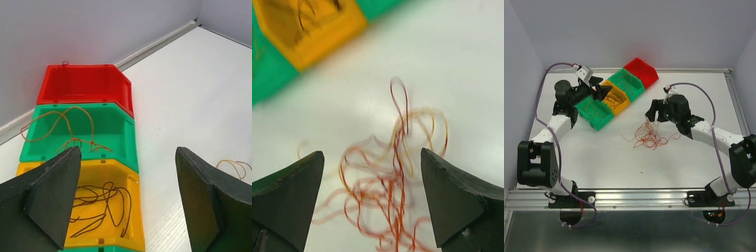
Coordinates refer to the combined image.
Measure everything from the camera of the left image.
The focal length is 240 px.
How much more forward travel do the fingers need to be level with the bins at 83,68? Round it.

33 cm more.

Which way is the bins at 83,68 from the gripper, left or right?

Easy: left.

